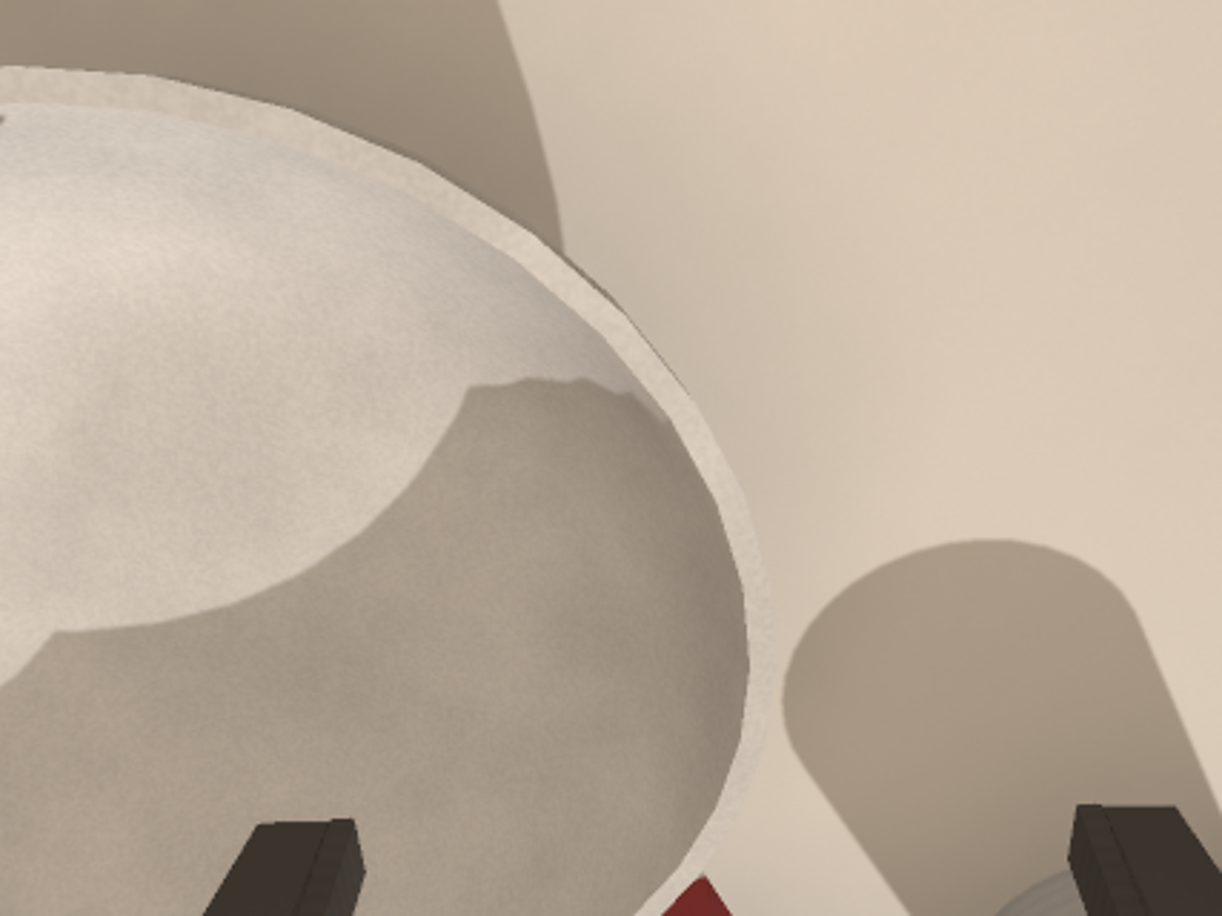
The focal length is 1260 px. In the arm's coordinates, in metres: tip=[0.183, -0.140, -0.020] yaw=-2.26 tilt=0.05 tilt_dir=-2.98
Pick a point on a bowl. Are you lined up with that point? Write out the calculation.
Bowl: pixel (224, 553)
Going straight down, the gripper lands at: (696, 579)
Error right in the picture ≈ -0.064 m
Error up in the picture ≈ -0.005 m (measured parallel to the ground, though from here the point appears above the landing spot)
Picture right, in the arm's axes = (cos(yaw), sin(yaw)) = (cos(-2.26), sin(-2.26)) = (-0.636, -0.772)
Picture up, in the arm's axes = (-sin(yaw), cos(yaw)) = (0.772, -0.636)
Move = error right × picture right + error up × picture up = -0.064 × (-0.636, -0.772) + (-0.005) × (0.772, -0.636) = (0.037, 0.053) m
Target = tip + move = (0.183, -0.140) + (0.037, 0.053) = (0.220, -0.087) m
Distance to move = √(0.037² + 0.053²) = 0.065 m
Lined up (within 0.02 m)? 0.065 ≥ 0.02, so no
